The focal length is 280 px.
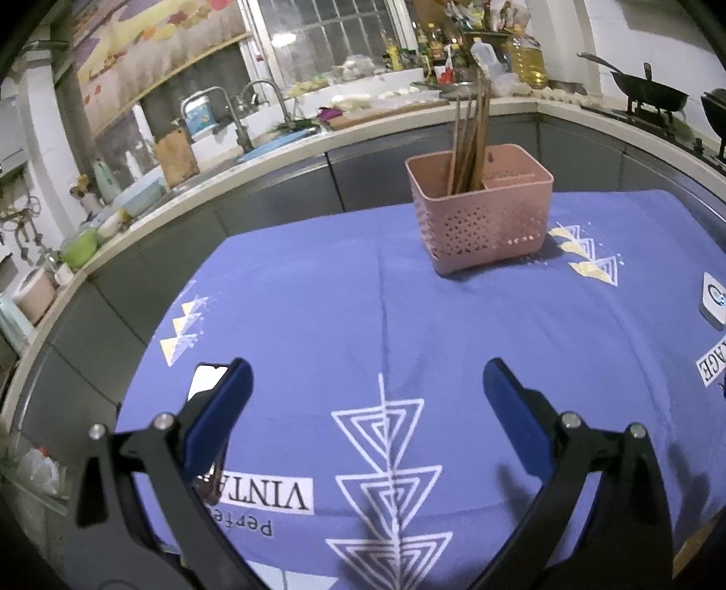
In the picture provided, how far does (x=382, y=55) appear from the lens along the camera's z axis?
973 mm

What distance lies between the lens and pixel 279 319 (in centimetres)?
33.6

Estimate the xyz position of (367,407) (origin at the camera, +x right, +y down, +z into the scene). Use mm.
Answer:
(0, 106, 231)

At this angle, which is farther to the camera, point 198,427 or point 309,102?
point 309,102

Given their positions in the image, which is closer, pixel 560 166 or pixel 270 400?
pixel 270 400

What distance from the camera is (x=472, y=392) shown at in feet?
0.71

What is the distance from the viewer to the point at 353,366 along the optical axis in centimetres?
26.4

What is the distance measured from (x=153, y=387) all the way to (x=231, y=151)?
42.62 inches

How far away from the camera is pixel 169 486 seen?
4.1 cm

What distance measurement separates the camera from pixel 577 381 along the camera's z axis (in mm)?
189

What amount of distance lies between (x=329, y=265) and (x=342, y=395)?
0.20 metres

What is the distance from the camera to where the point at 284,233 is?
0.51 meters

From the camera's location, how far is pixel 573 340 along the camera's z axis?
0.22 meters

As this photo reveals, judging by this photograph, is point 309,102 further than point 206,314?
Yes

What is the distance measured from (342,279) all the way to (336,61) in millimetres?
1304

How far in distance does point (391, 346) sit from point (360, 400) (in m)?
0.06

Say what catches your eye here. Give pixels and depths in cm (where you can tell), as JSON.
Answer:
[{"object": "pink perforated utensil holder", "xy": [483, 213], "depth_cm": 26.9}, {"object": "blue patterned tablecloth", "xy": [363, 317], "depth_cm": 30.7}, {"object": "phone", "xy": [206, 381]}]

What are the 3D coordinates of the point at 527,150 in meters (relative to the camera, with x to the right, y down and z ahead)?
(0.569, -0.485, 0.793)
